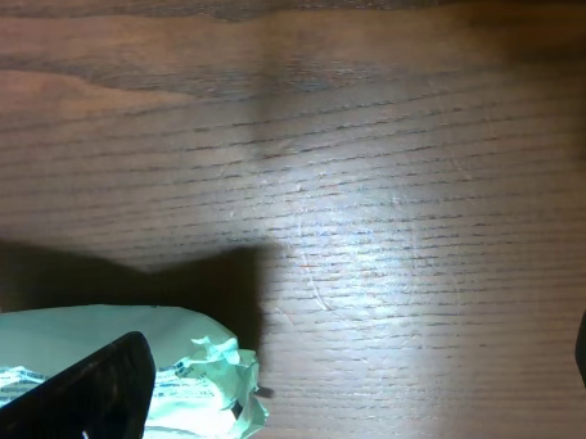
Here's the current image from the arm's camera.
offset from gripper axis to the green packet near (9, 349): left by 11.3cm, down by 2.8cm
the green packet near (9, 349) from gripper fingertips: 12.0cm
